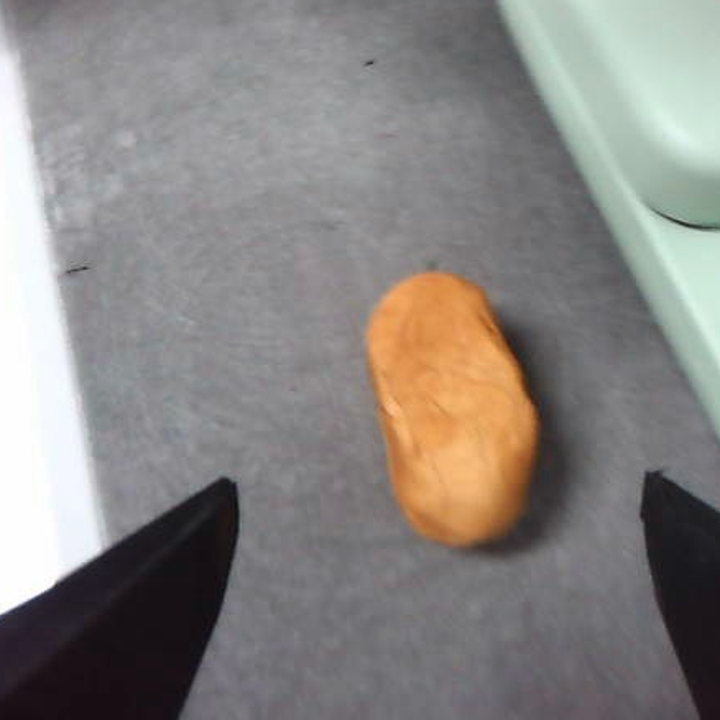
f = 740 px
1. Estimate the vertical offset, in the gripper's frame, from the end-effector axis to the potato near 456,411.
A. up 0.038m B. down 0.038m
B
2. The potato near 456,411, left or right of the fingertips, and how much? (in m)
Right 0.005m
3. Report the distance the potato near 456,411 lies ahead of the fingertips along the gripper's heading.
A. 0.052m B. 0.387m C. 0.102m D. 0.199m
C
